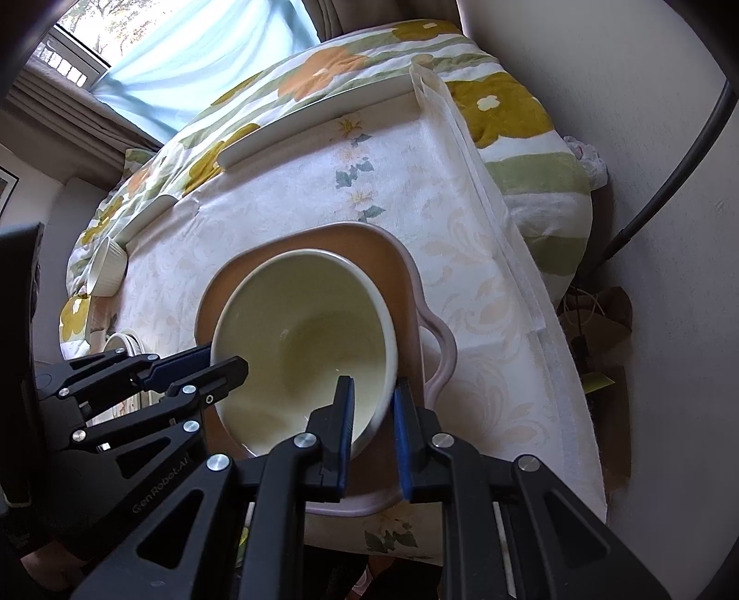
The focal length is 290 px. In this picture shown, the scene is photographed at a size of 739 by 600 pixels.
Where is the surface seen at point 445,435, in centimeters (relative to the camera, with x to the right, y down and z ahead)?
(2.2, 3.7, 7.7)

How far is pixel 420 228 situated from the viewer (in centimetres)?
19.3

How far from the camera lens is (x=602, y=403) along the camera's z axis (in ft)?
1.83

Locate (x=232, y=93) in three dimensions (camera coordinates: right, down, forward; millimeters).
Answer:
(-531, -843, 734)

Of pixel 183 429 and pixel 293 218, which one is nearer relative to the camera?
pixel 183 429

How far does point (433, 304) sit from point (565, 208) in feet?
1.07

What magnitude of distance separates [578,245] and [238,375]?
48.2 cm

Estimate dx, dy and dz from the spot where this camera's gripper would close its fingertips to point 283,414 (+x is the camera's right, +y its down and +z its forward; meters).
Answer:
(-0.052, 0.022, 0.022)

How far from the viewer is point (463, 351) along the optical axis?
0.16 metres

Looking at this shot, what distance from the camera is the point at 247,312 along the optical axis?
5.93 inches

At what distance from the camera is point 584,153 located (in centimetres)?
39.7

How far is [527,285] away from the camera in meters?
0.13

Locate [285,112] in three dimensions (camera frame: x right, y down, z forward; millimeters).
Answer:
(-228, -537, 588)

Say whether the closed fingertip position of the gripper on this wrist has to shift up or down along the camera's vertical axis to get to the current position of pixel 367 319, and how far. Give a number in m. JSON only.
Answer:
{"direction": "up", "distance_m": 0.034}

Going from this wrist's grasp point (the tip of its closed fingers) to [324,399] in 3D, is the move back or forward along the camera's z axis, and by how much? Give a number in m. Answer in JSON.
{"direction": "forward", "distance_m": 0.025}

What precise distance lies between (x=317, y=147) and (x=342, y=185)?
70 mm

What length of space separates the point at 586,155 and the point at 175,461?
723mm

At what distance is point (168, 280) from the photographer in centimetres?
28.2

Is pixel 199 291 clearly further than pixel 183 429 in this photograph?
Yes

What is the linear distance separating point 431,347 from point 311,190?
17.6 centimetres

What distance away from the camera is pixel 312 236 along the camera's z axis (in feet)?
0.47

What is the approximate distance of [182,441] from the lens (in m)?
0.07

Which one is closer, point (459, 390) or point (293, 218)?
point (459, 390)

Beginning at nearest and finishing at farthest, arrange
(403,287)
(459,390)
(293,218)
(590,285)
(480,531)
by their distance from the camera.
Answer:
(480,531) < (403,287) < (459,390) < (293,218) < (590,285)

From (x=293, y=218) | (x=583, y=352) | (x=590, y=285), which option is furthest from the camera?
(x=583, y=352)

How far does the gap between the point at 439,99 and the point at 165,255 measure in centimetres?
36.6

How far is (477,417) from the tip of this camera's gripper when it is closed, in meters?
0.07
